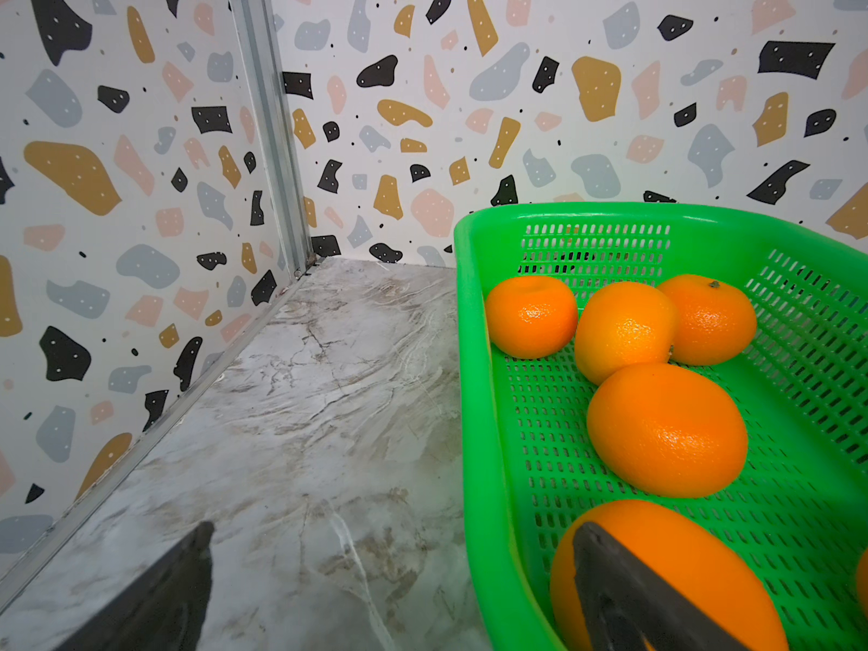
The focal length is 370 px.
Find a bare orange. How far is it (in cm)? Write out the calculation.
Pixel: (528, 306)
Endpoints: (527, 276), (536, 358)
Size in pixels = √((536 − 527)² + (358 − 276)²) = 82 px
True size ≈ 6.4 cm
Depth = focal length × true size / size in pixels = 370 × 6.4 / 82 = 28.9 cm
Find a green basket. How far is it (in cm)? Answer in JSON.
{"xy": [822, 383], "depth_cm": 23.3}
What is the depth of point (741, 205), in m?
0.388
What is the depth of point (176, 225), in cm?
36.4
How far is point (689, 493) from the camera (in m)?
0.188
